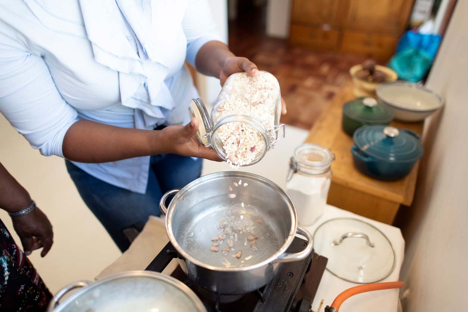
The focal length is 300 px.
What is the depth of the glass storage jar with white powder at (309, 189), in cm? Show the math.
Edges: (314, 144), (300, 225)
Physical size: about 23.7 cm
Apparent size = sqrt((314 - 300)^2 + (225 - 144)^2) = 82 px
Distance from the camera = focal length * physical size / apparent size = 300 * 23.7 / 82 = 86.7 cm
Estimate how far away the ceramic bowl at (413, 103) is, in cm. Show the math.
Edges: (375, 93), (442, 104)
Physical size: about 29.2 cm
Apparent size = sqrt((442 - 375)^2 + (104 - 93)^2) = 68 px
Distance from the camera = focal length * physical size / apparent size = 300 * 29.2 / 68 = 128.8 cm
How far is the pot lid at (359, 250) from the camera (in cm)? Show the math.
Edges: (314, 250), (394, 250)
Physical size: about 20.8 cm
Apparent size = 394 - 314 = 80 px
Distance from the camera = focal length * physical size / apparent size = 300 * 20.8 / 80 = 78.0 cm
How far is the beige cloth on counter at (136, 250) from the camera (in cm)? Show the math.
Edges: (153, 216), (97, 279)
Physical size: about 23.0 cm
Apparent size = sqrt((153 - 97)^2 + (279 - 216)^2) = 84 px
Distance from the camera = focal length * physical size / apparent size = 300 * 23.0 / 84 = 82.1 cm
